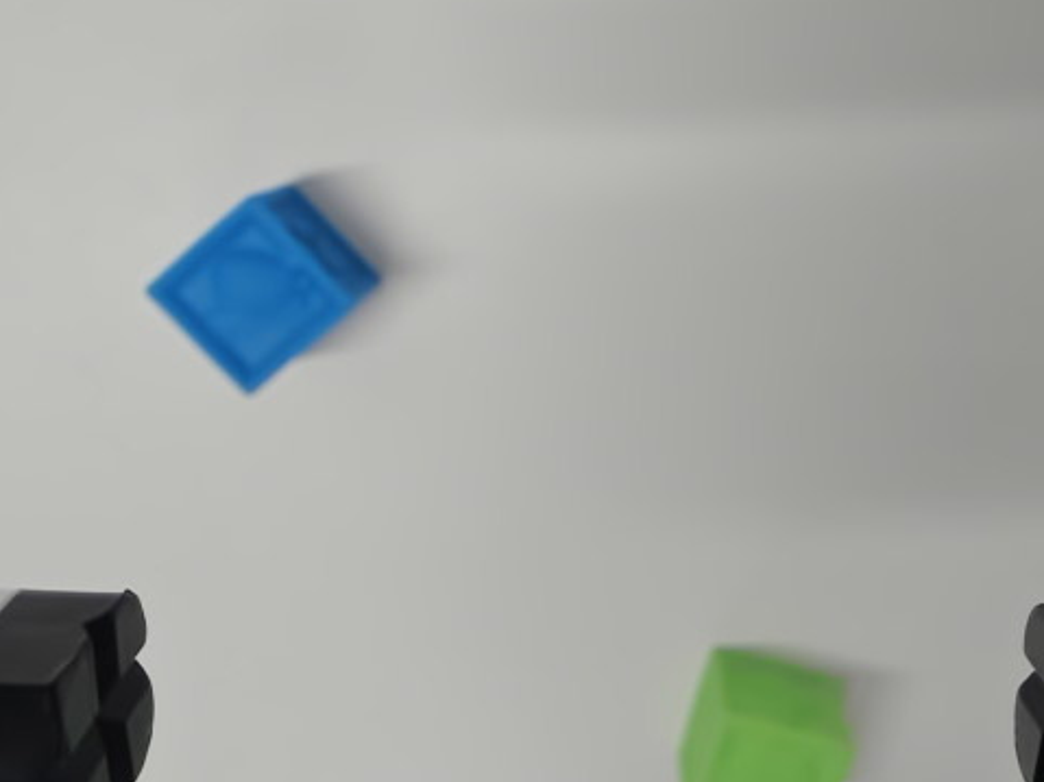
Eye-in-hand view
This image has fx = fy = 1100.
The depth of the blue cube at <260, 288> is 41 cm.
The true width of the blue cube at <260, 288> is 7 cm.
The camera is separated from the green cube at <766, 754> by 43 cm.
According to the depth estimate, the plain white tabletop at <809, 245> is 45 cm from the camera.
